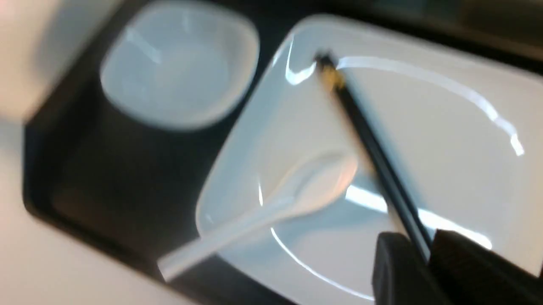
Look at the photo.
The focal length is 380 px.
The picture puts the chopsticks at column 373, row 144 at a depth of 310 millimeters.
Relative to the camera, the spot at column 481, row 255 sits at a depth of 97 millimeters.
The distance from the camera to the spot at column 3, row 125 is 343 millimeters.
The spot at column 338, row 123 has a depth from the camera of 325 millimeters.
